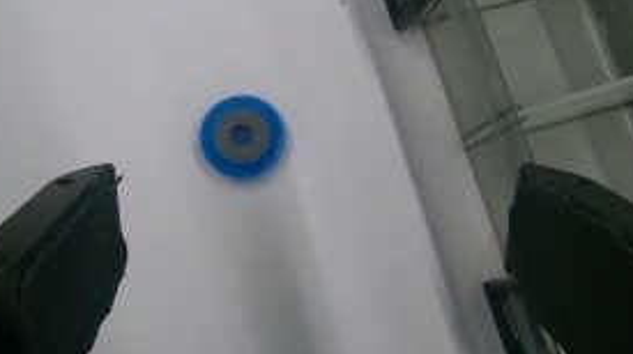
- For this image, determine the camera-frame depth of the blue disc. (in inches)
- 6.7 inches
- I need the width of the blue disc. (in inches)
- 1.1 inches
